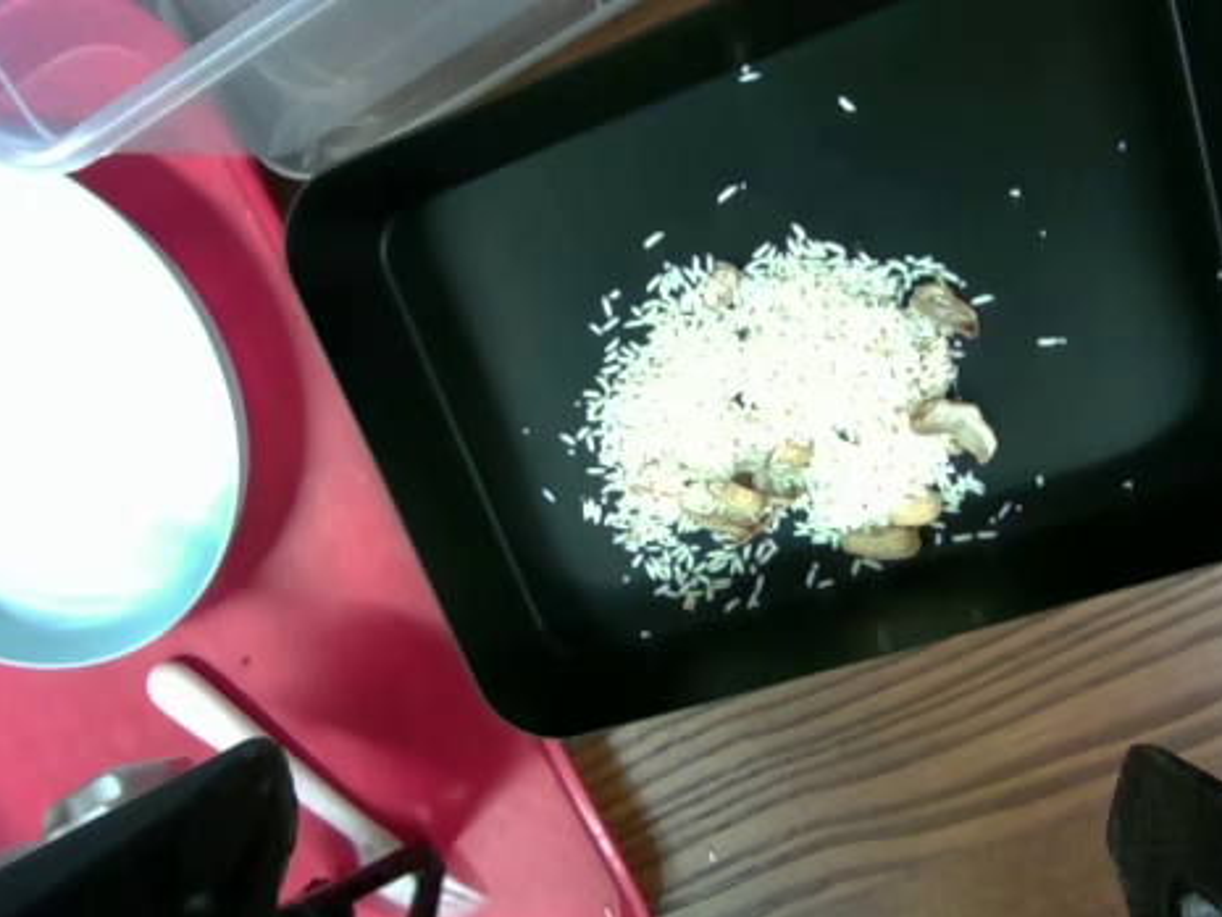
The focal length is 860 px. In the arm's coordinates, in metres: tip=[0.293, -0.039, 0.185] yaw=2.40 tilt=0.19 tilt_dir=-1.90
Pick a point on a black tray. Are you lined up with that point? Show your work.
Black tray: pixel (1186, 421)
Where the gripper would land: (750, 434)
Offset right in the picture ≈ 0.136 m
Offset up in the picture ≈ 0.008 m
Picture right, in the arm's axes = (cos(yaw), sin(yaw)) = (cos(2.40), sin(2.40)) = (-0.737, 0.675)
Picture up, in the arm's axes = (-sin(yaw), cos(yaw)) = (-0.675, -0.737)
Move = offset right × picture right + offset up × picture up = 0.136 × (-0.737, 0.675) + 0.008 × (-0.675, -0.737) = (-0.106, 0.086) m
Target = tip + move = (0.293, -0.039) + (-0.106, 0.086) = (0.187, 0.047) m
Distance to move = √((-0.106)² + 0.086²) = 0.136 m
Lined up (within 0.02 m)? 0.136 ≥ 0.02, so no
